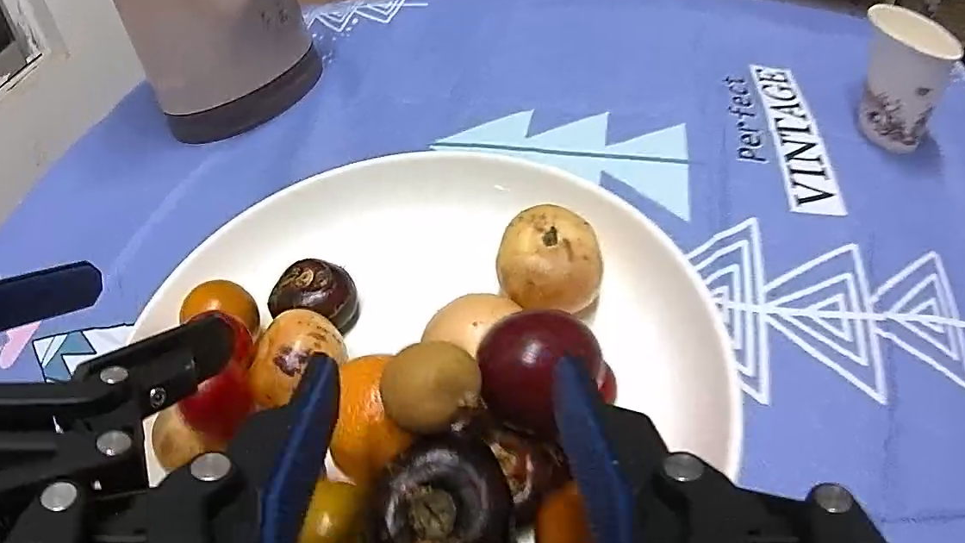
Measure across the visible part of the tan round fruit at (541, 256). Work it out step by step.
True size ≈ 4.2 cm
Endpoints: (497, 253), (601, 261)
Apparent size = √((601 - 497)² + (261 - 253)²) = 104 px
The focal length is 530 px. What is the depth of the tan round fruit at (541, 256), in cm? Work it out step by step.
Depth = focal length · true size / apparent size = 530 · 4.2 / 104 = 21.4 cm
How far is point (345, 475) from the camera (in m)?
0.16
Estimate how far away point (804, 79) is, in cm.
33.0
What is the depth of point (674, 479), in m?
0.07
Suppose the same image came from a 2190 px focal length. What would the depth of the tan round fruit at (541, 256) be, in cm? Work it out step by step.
Depth = focal length · true size / apparent size = 2190 · 4.2 / 104 = 88.4 cm
